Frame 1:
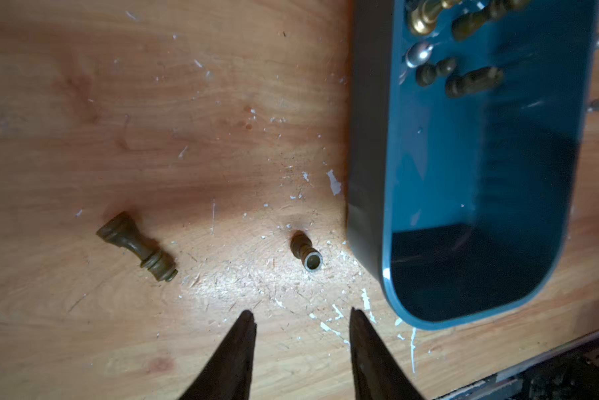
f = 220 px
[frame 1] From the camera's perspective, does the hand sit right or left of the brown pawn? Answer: Left.
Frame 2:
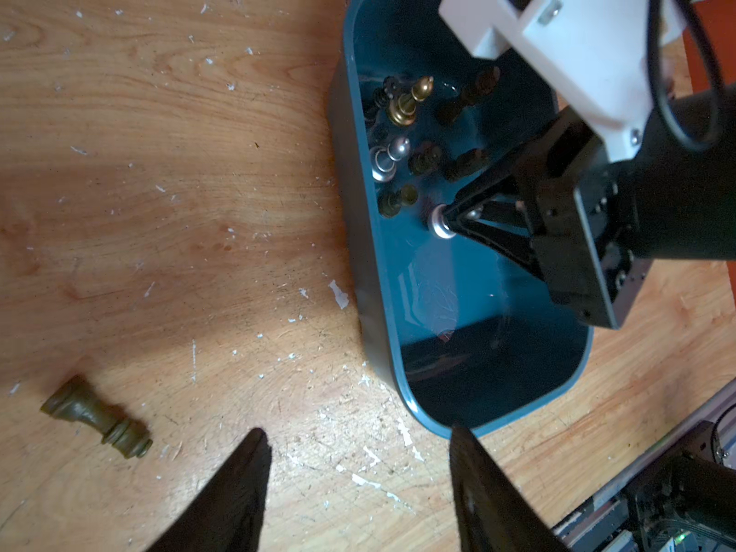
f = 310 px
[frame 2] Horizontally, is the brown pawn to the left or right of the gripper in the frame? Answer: Left.
